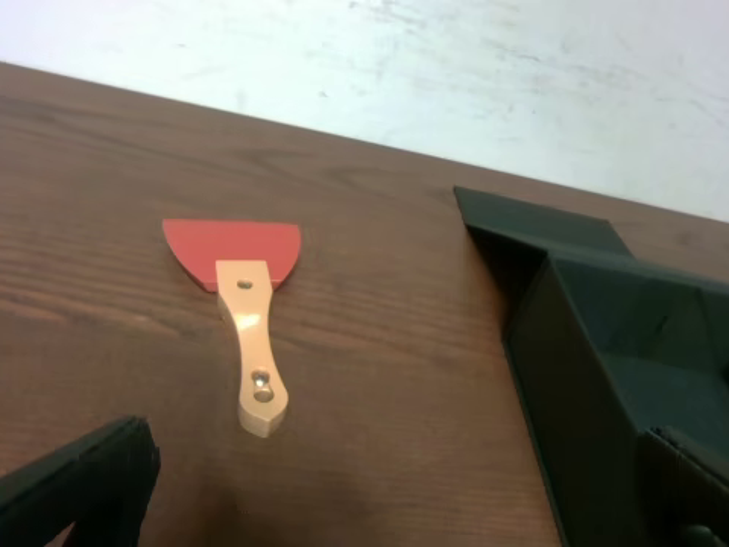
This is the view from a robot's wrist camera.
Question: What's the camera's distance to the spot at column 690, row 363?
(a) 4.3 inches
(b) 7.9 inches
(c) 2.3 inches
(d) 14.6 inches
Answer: (d) 14.6 inches

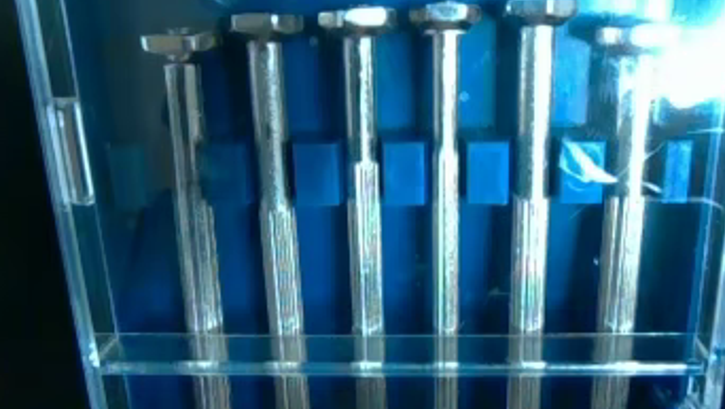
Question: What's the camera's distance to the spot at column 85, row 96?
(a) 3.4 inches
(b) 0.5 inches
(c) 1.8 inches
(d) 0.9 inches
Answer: (a) 3.4 inches

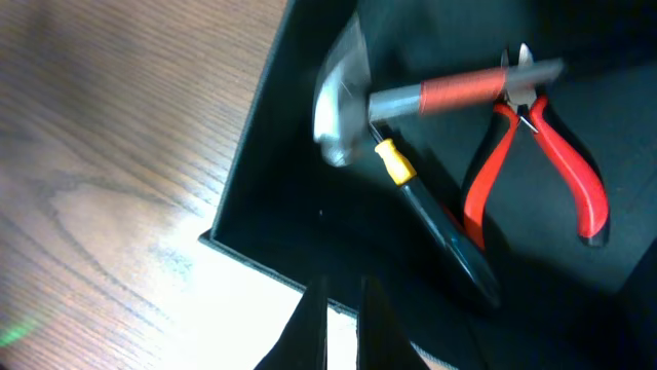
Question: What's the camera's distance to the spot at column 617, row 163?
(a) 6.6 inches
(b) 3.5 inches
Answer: (a) 6.6 inches

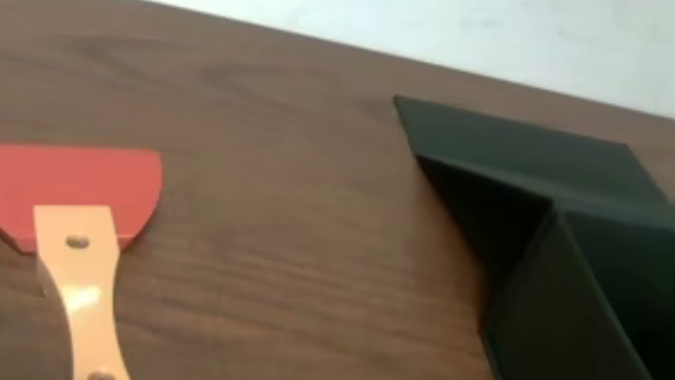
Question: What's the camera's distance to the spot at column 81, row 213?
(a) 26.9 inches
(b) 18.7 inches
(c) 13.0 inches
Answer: (c) 13.0 inches

